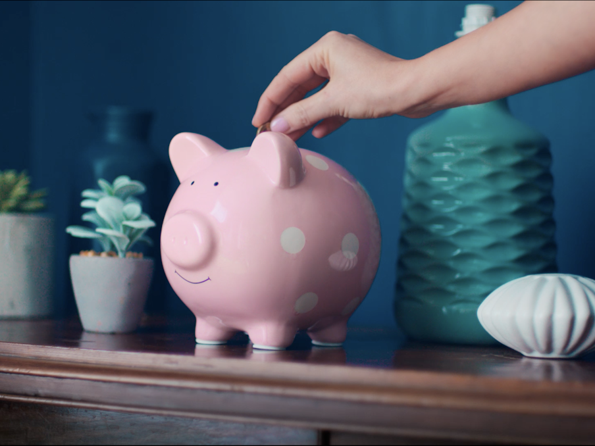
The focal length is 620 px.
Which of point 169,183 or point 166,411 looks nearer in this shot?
point 166,411

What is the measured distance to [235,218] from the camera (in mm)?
598

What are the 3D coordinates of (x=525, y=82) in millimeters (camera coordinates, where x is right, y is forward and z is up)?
(221, 611, 137)

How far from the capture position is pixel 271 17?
1.21 meters

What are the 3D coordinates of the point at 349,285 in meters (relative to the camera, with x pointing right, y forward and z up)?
(0.05, 0.65, -0.07)

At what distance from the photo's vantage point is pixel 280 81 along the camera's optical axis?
768 mm

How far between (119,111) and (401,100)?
600mm

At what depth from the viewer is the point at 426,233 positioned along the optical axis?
80 centimetres

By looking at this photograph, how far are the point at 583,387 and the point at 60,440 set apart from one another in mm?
451

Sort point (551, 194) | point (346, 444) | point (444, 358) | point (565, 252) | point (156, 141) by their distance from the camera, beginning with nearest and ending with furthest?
point (346, 444)
point (444, 358)
point (551, 194)
point (565, 252)
point (156, 141)

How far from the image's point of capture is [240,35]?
4.06ft

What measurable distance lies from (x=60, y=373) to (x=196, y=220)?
0.19 m

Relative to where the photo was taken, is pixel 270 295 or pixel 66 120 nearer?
pixel 270 295

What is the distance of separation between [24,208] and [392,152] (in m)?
0.64

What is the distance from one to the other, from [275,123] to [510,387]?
0.43m

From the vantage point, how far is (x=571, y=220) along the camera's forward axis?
3.37 feet

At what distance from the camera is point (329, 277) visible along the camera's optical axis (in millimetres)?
626

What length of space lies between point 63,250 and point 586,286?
1.09 m

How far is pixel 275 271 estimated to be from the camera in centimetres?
60

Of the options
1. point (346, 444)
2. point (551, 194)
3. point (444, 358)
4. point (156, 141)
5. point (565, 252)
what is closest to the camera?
point (346, 444)

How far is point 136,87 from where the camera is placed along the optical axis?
1.32 meters

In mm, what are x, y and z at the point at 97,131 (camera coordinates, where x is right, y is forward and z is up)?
(-399, 1216, 181)
